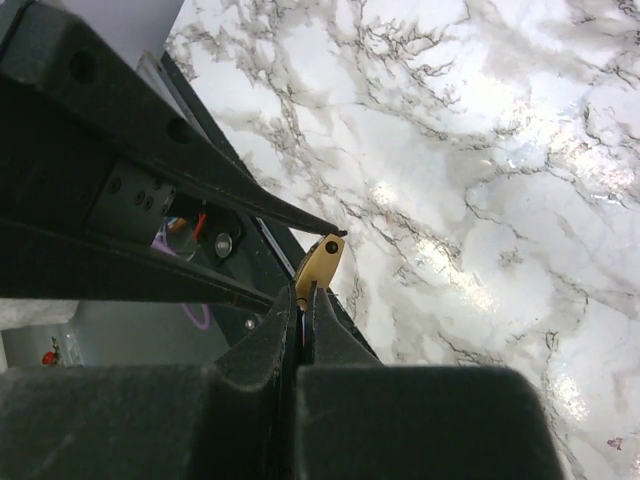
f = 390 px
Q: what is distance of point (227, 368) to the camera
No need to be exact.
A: It's 7 cm away.
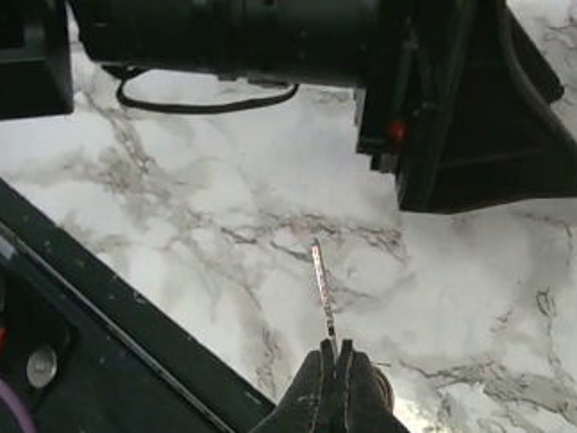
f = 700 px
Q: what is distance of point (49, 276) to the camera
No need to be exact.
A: It's 54 cm away.
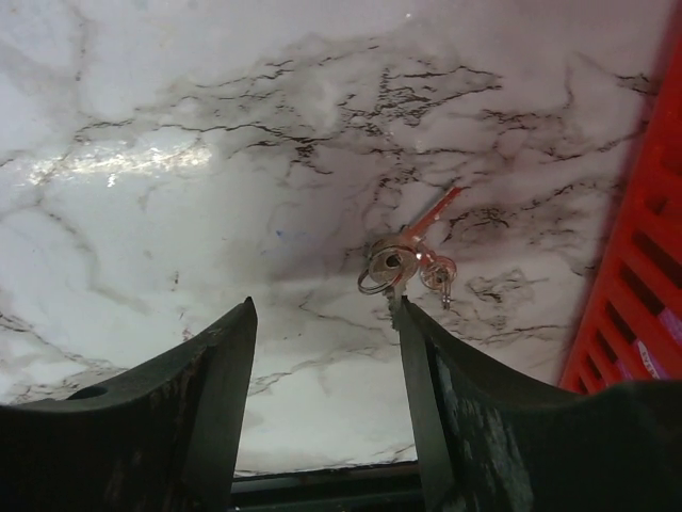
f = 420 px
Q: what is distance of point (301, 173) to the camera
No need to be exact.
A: It's 14 cm away.
